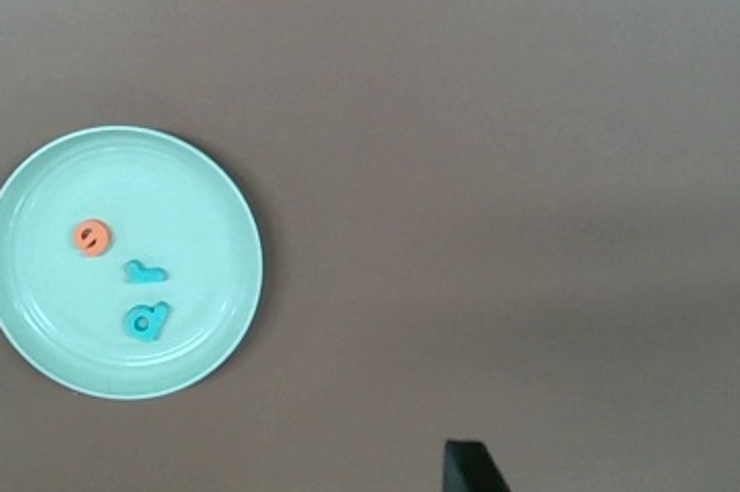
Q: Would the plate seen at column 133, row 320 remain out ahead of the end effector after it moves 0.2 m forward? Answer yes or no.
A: yes
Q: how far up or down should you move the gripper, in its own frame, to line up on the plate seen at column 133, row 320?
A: down by 9.6 cm
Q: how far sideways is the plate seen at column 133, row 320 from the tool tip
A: left by 8.7 cm
